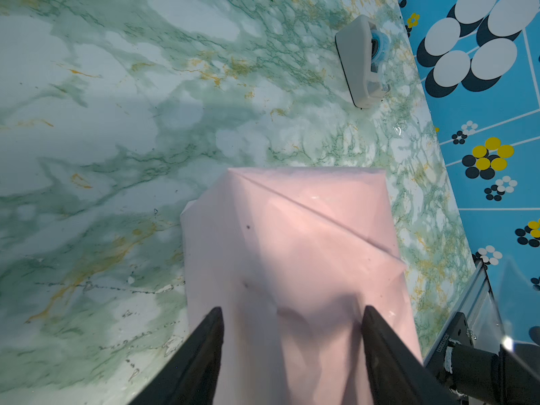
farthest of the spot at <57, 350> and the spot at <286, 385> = The spot at <57, 350>
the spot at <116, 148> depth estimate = 7 inches
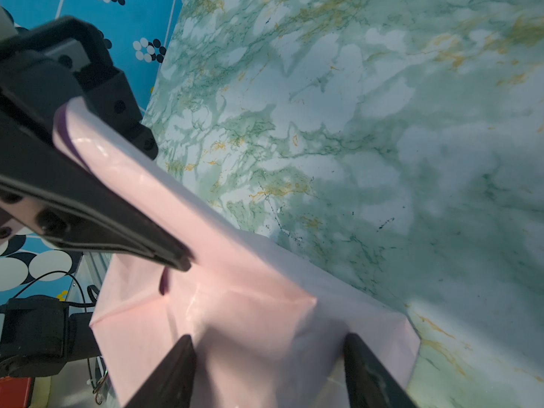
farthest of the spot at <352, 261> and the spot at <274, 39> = The spot at <274, 39>
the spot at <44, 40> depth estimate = 4 inches
